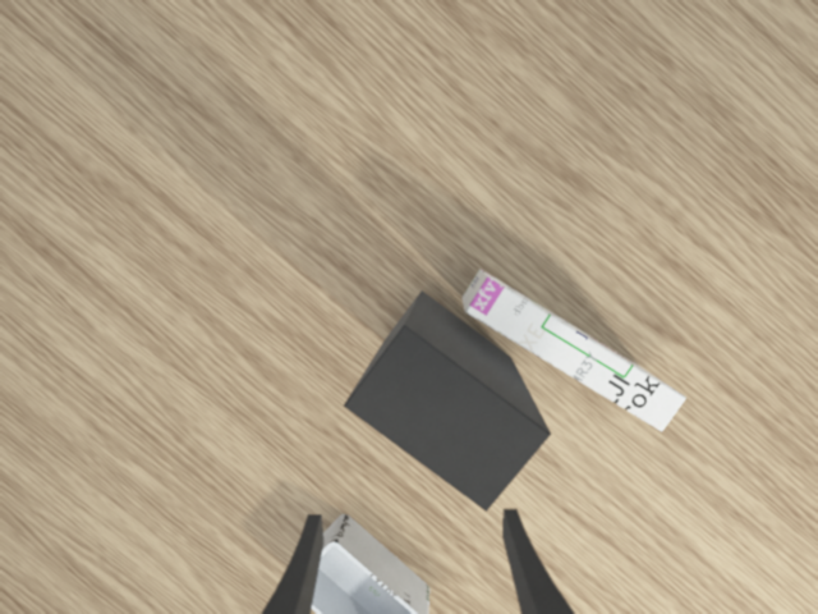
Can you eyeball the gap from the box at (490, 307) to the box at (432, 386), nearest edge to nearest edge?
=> 1.1 centimetres
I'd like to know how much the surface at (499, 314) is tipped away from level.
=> 0 deg
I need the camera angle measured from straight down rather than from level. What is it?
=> 9 deg
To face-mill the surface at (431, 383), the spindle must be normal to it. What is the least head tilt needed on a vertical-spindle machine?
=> 0 deg
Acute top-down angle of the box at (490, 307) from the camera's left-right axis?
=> 31 deg
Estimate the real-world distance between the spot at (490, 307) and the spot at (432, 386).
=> 7.6 centimetres
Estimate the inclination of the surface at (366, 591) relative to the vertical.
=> 90 deg
